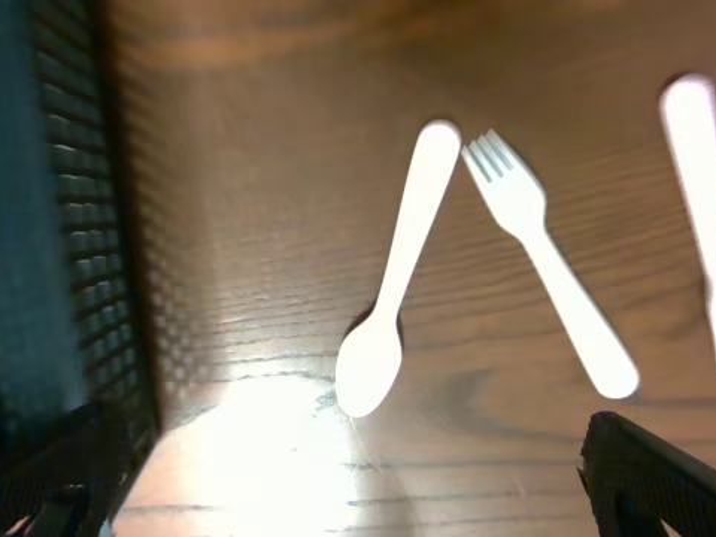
**Tell me the distance from the viewpoint to the spot at (35,260). Use a full sentence.**
The spot at (35,260) has a depth from the camera of 10.3 inches.

**Who's farther from the camera here, the spot at (79,263) or the spot at (630,212)? Use a full sentence.**
Out of the spot at (79,263) and the spot at (630,212), the one further from the camera is the spot at (630,212).

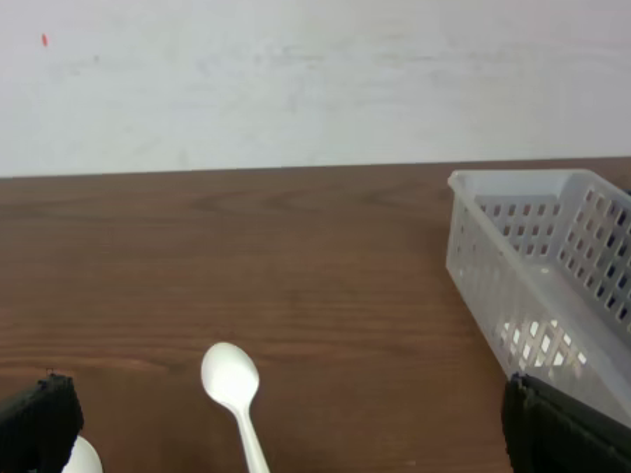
**Tell me the distance from the viewpoint to the spot at (448,300). Use a full sentence.**
The spot at (448,300) has a depth from the camera of 15.3 inches.

**Who's farther from the camera here, the spot at (356,389) or the spot at (586,34)? Use a full sentence.**
Out of the spot at (356,389) and the spot at (586,34), the one further from the camera is the spot at (586,34).

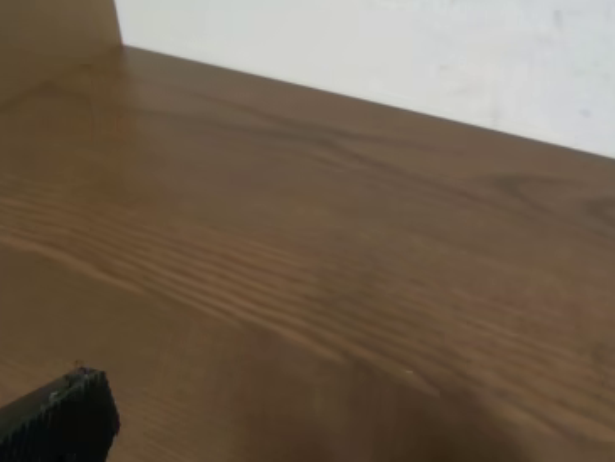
**Tell me the distance from the viewpoint to the spot at (494,150). Use a full sentence.**
The spot at (494,150) has a depth from the camera of 21.8 inches.

**Who's farther from the camera here, the spot at (432,398) or the spot at (457,277)? Use a full sentence.**
Out of the spot at (432,398) and the spot at (457,277), the one further from the camera is the spot at (457,277).

